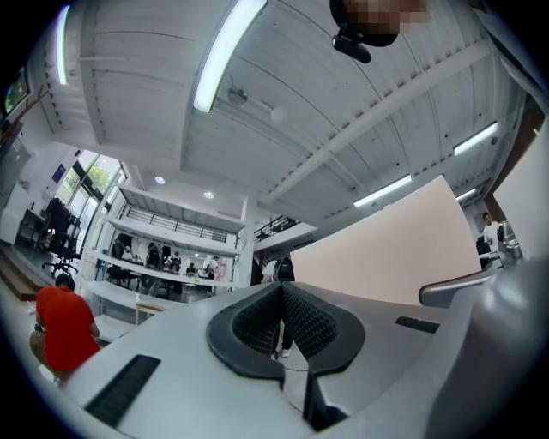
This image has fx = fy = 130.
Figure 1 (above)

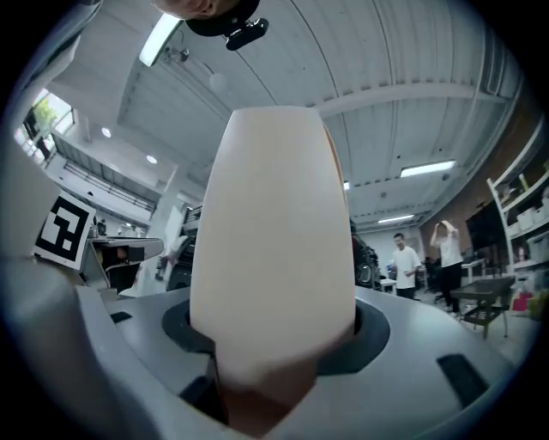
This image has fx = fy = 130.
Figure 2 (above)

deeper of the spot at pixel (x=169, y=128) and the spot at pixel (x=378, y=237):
the spot at pixel (x=378, y=237)
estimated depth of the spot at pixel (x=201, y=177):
2.36 meters
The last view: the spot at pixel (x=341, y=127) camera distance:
1.52 meters
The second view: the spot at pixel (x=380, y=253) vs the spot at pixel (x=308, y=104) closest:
the spot at pixel (x=308, y=104)
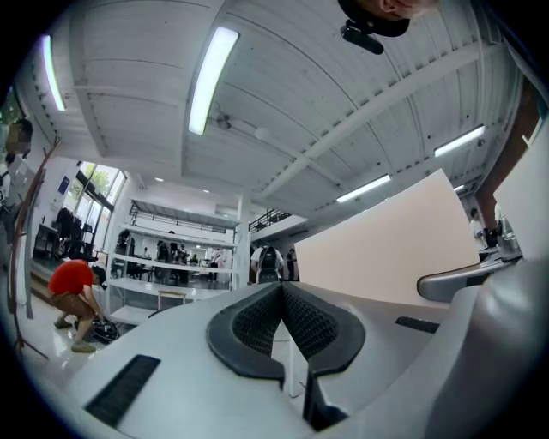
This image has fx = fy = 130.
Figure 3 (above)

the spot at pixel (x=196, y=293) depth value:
1.66 meters
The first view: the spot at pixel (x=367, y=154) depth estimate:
1.83 meters
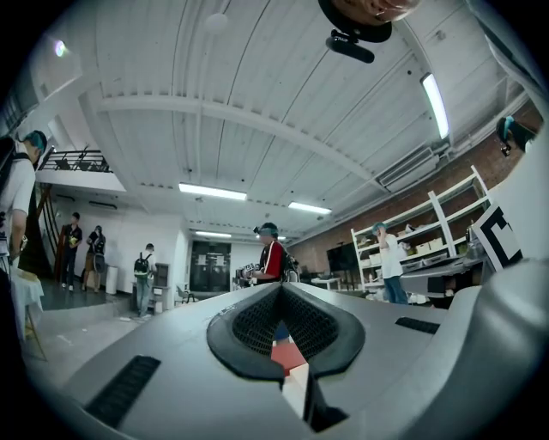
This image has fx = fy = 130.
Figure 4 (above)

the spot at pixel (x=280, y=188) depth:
2.91 meters
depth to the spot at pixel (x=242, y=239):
5.59 meters
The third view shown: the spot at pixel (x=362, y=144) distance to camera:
1.83 meters
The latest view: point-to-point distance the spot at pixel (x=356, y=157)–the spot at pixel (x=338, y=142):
0.60 meters
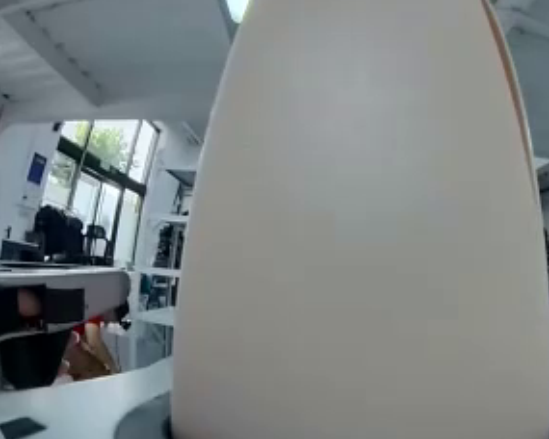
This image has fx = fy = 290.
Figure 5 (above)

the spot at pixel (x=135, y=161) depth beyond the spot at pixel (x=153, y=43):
5.73 meters
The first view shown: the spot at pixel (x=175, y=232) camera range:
5.62 meters
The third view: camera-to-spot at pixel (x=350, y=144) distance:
1.86 meters
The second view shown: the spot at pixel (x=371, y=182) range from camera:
2.48 meters
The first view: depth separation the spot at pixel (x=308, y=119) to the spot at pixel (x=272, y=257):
4.49 meters
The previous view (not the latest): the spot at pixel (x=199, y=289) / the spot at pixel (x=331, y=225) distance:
5.60 meters
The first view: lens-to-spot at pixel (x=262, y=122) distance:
1.52 meters
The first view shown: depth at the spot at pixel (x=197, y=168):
2.21 meters
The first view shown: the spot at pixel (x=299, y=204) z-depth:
3.32 meters
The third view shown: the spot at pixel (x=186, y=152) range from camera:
1.96 meters
